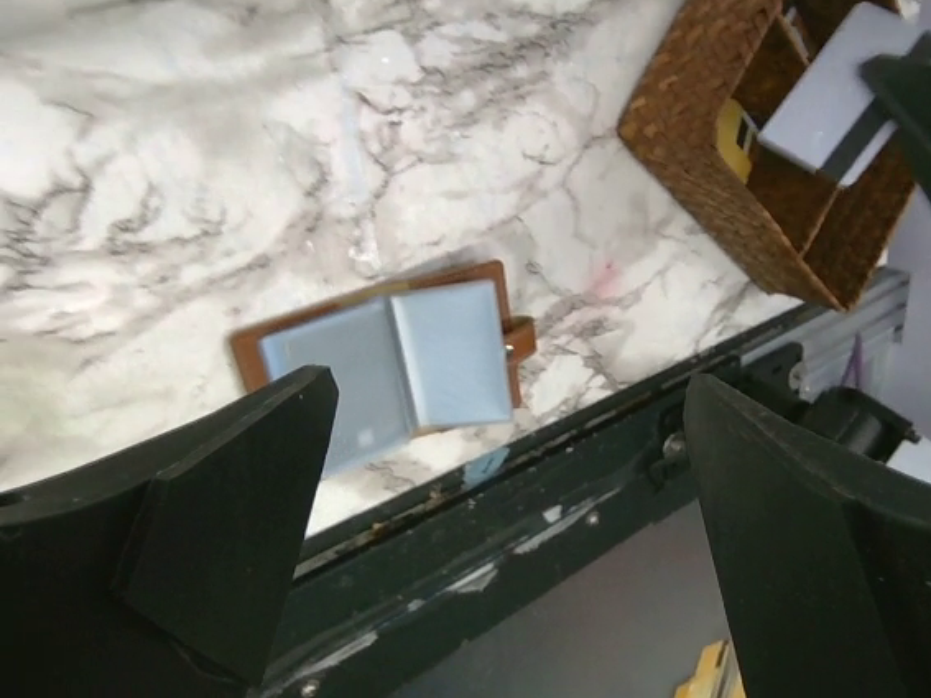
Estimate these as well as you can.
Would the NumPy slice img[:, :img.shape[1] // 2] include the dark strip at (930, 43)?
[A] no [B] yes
[A]

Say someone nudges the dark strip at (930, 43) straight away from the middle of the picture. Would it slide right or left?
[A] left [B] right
[B]

